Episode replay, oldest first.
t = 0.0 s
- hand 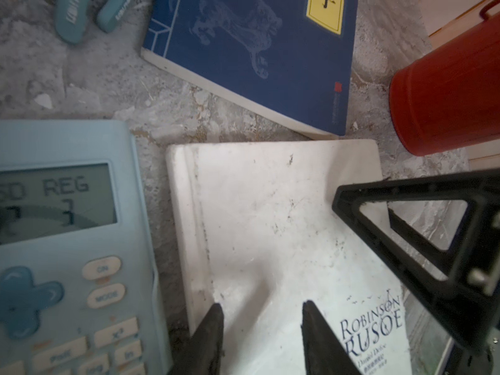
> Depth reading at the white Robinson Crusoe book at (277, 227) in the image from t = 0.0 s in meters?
0.114 m
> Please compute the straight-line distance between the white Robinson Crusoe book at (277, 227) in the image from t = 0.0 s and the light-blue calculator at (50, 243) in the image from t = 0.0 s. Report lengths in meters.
0.093 m
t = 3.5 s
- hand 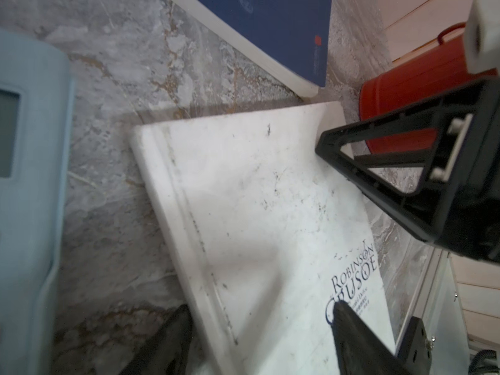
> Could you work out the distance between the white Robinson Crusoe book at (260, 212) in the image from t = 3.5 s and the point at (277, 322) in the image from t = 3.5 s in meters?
0.055 m
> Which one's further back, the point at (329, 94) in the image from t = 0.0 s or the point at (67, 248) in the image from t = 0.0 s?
The point at (329, 94) in the image from t = 0.0 s
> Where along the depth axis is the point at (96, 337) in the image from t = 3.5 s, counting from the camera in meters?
0.080 m
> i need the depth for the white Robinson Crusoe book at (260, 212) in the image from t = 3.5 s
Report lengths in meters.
0.112 m
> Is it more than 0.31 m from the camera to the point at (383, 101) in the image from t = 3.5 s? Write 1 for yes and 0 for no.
0
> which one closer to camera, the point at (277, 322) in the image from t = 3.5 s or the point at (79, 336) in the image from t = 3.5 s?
The point at (79, 336) in the image from t = 3.5 s
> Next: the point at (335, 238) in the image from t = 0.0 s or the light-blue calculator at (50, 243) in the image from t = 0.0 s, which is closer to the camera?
The light-blue calculator at (50, 243) in the image from t = 0.0 s
